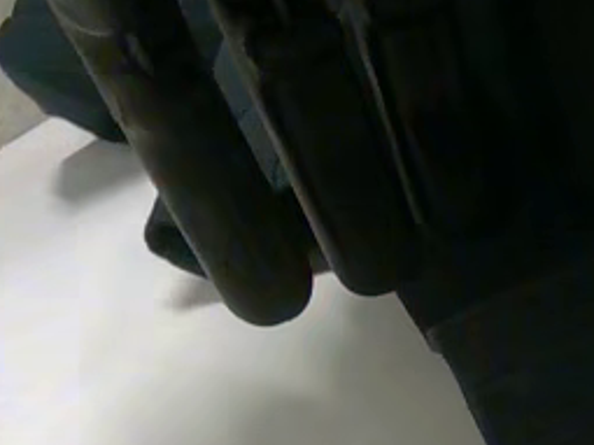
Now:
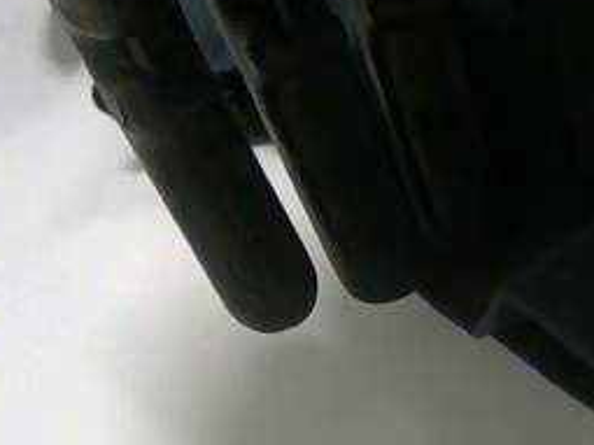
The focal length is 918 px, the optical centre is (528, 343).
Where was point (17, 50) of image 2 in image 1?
[55, 183]
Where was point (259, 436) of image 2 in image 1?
out of view
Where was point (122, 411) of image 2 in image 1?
out of view
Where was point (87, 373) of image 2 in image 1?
out of view
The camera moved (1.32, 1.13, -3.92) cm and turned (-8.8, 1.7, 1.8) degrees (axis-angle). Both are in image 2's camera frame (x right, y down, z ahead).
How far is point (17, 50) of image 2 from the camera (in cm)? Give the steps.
Match in image 1: (55, 183)
Lens distortion: too large to triangulate
Depth: about 41.2 cm
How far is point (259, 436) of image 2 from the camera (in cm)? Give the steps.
Match in image 1: out of view, so can't triangulate
Depth: about 15.8 cm
